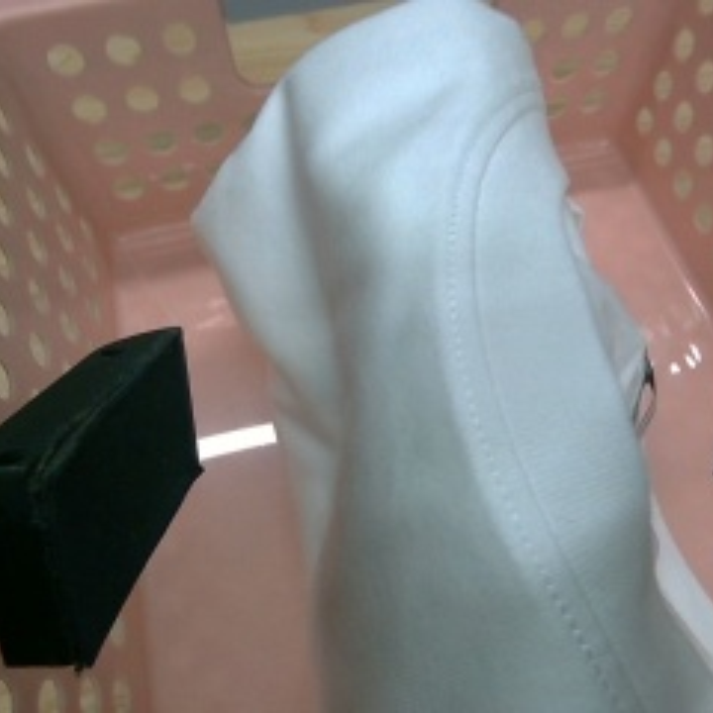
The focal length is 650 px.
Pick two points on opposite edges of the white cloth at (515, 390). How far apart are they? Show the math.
Real size ≈ 8.8 cm
Edge pixels: (298, 480), (639, 340)
Apparent size = sqrt((639 - 298)^2 + (480 - 340)^2) = 369 px
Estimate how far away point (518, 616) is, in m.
0.084
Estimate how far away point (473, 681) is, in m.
0.084
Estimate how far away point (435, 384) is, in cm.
9.7
